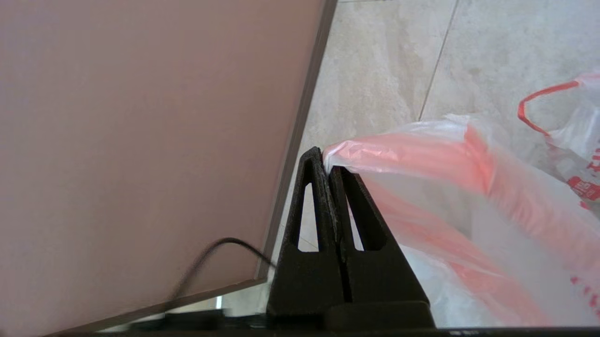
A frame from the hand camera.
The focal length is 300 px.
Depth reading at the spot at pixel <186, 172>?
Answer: Roughly 24.6 inches.
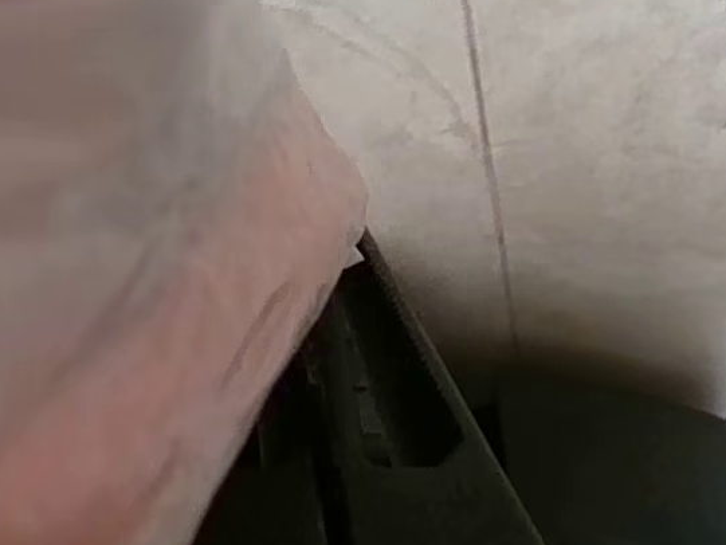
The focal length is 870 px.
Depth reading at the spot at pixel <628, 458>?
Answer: Roughly 21.4 inches.
